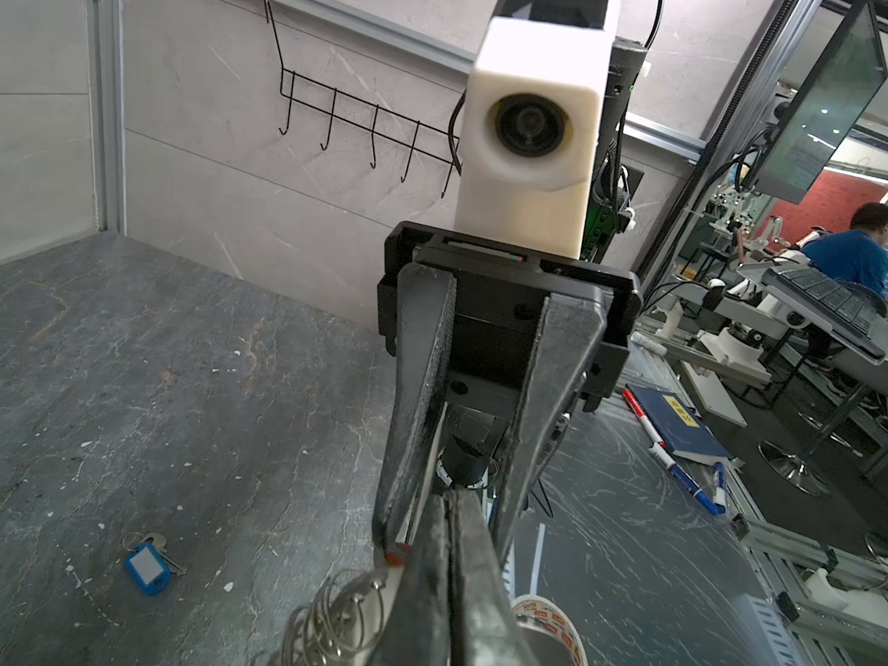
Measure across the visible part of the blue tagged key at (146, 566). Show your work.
Real size ≈ 4.4 cm
Endpoints: (134, 550), (163, 588)
Size in pixels = √((163 − 134)² + (588 − 550)²) = 48 px
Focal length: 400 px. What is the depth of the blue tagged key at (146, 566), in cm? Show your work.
Depth = focal length × real size / size in pixels = 400 × 4.4 / 48 = 36.7 cm
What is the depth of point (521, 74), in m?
0.088
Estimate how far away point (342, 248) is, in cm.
80.4
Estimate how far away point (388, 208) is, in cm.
76.2
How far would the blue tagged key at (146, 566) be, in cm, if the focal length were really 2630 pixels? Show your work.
Depth = focal length × real size / size in pixels = 2630 × 4.4 / 48 = 241.1 cm
